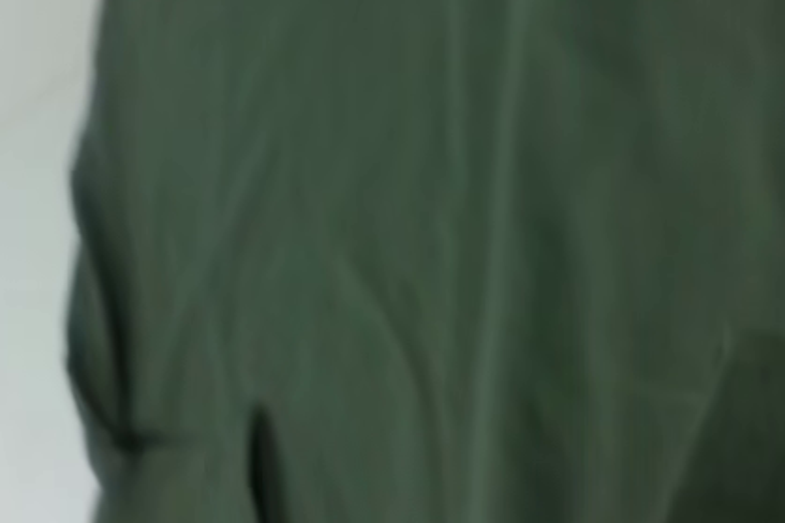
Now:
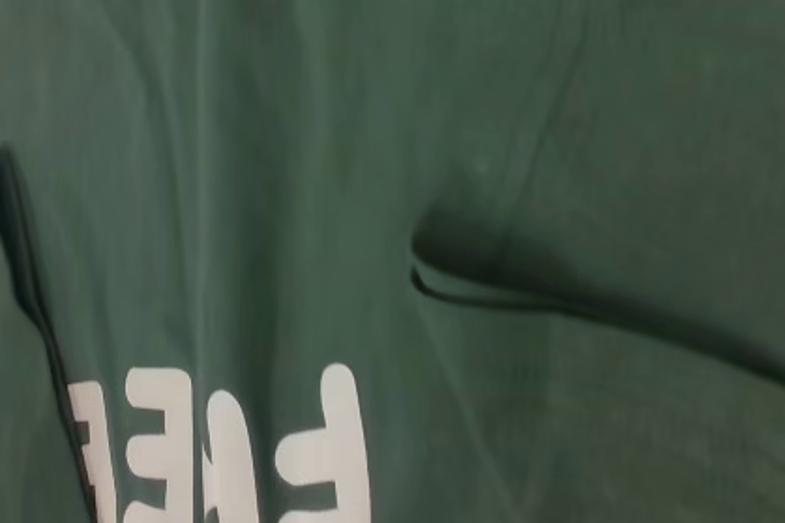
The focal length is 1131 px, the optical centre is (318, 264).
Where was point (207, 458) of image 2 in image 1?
out of view
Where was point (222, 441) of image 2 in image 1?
out of view
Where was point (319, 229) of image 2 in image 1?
out of view
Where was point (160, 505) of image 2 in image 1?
out of view
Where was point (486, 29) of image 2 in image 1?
out of view
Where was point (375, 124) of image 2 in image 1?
[669, 484]
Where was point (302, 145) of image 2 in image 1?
[586, 484]
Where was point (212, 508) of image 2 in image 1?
out of view
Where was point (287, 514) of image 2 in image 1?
out of view
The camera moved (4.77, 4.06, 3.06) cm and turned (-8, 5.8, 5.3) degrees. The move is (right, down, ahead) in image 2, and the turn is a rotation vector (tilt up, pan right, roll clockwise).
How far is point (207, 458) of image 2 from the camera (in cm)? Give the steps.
In image 1: out of view, so can't triangulate
Depth ≈ 30.1 cm
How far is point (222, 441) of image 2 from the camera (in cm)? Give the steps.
In image 1: out of view, so can't triangulate
Depth ≈ 29.6 cm
